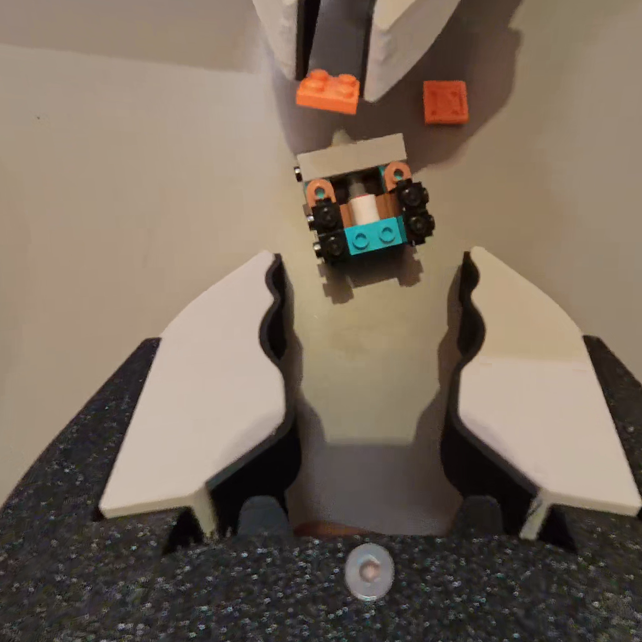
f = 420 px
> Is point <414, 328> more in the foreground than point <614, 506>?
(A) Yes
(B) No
B
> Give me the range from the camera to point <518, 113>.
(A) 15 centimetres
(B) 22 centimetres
A
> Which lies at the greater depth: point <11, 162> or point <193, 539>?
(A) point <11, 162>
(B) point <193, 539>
A
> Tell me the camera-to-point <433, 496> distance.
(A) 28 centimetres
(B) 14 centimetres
B
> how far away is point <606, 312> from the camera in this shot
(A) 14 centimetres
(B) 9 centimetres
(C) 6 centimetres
A
